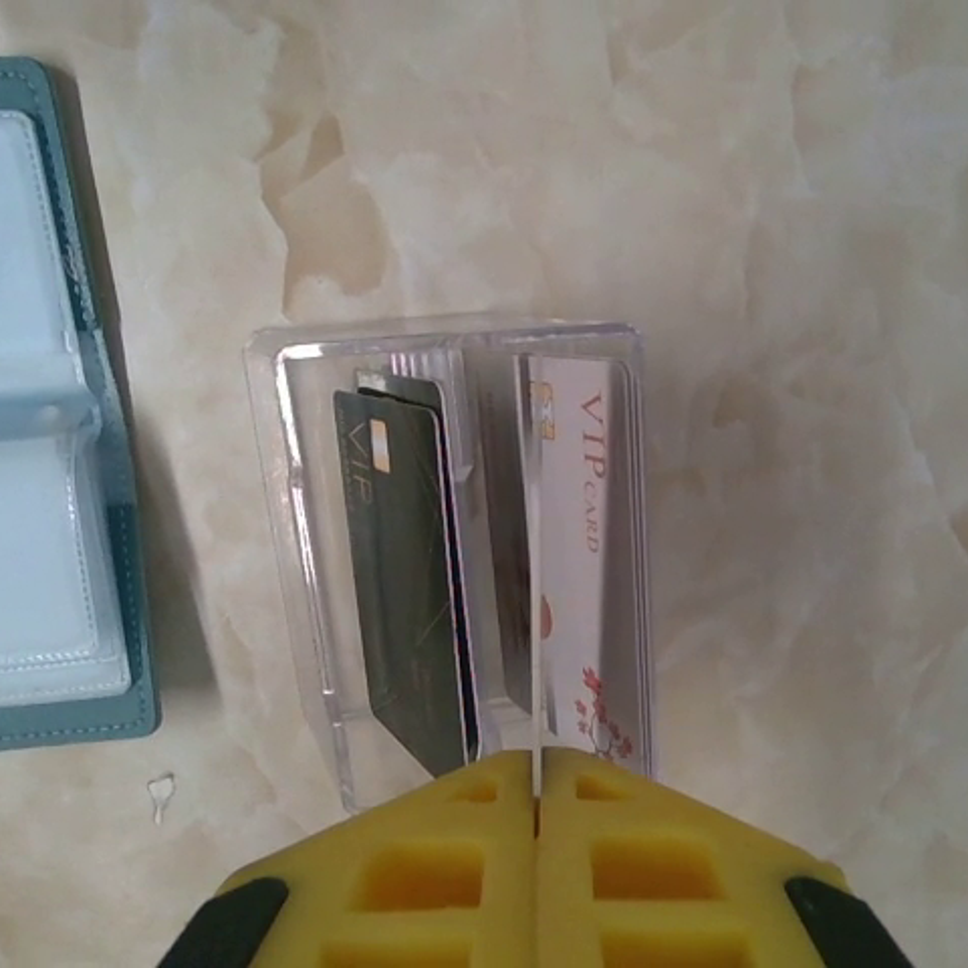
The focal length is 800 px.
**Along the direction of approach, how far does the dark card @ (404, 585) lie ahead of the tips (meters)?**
0.078

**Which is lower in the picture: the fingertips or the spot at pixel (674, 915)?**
the spot at pixel (674, 915)

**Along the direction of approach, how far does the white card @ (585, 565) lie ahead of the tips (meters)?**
0.062

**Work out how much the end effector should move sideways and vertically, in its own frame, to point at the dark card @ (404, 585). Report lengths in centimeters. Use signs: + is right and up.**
[-2.9, -2.1]

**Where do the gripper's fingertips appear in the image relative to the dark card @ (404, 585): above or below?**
below

